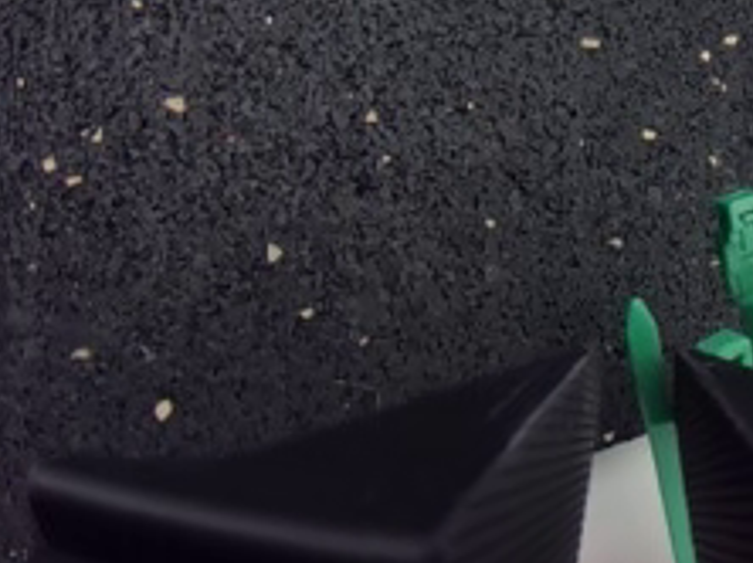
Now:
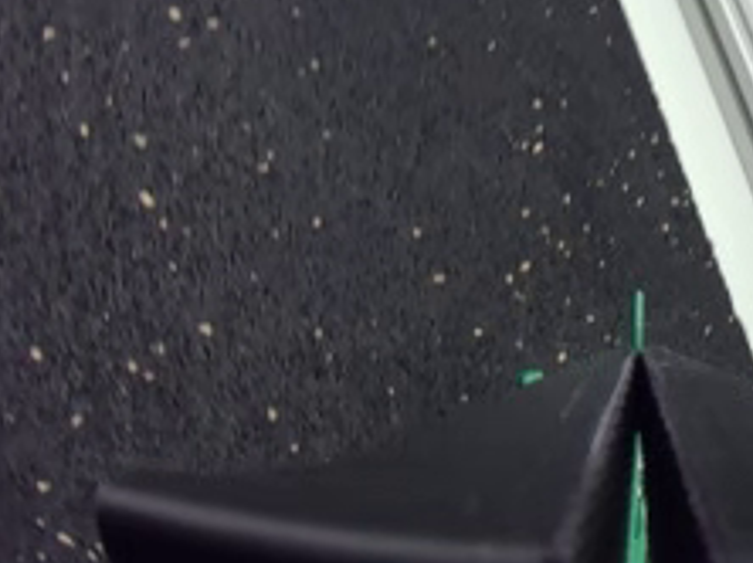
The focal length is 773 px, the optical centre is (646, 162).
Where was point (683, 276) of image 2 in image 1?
out of view
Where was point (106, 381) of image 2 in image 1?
[7, 188]
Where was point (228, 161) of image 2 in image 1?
out of view
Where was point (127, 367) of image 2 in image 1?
[40, 166]
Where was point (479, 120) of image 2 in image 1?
out of view
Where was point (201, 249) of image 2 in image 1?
out of view
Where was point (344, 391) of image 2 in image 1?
[406, 218]
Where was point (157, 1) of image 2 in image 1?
out of view
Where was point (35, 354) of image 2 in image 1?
out of view
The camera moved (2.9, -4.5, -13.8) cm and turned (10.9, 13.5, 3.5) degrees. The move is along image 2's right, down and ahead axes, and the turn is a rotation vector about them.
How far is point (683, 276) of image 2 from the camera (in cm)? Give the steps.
In image 1: out of view, so can't triangulate
Estimated depth ≈ 46.4 cm
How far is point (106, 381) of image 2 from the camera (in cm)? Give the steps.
In image 1: (7, 188)
Lens distortion: too large to triangulate
Estimated depth ≈ 22.9 cm
